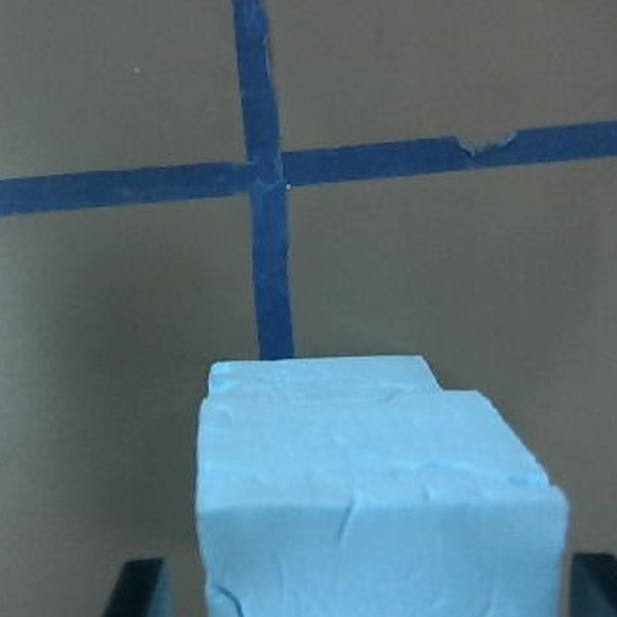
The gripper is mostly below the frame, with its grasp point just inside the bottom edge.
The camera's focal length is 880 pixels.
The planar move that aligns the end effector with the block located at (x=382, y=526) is 0 cm to the right and 2 cm up.
